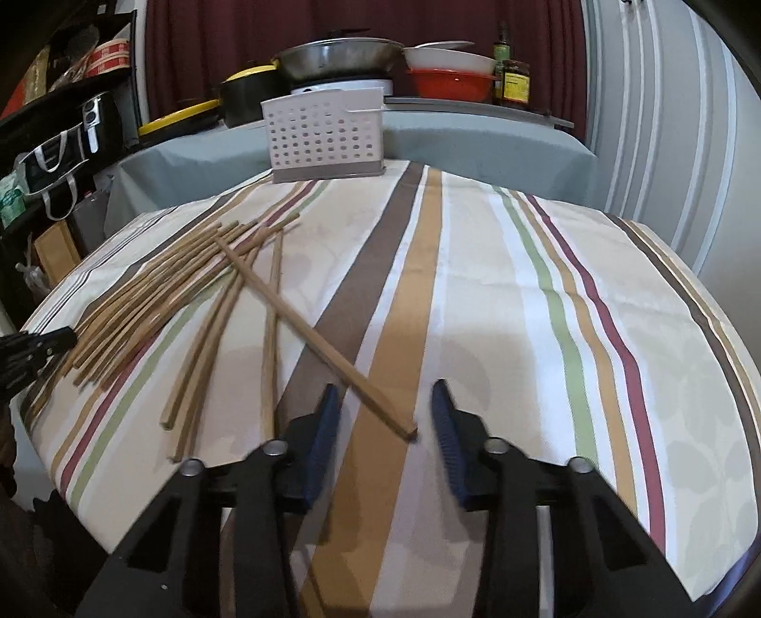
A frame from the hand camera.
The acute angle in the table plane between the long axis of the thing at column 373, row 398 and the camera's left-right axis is 43°.
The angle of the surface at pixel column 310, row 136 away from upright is 0°.
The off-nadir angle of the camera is 50°.
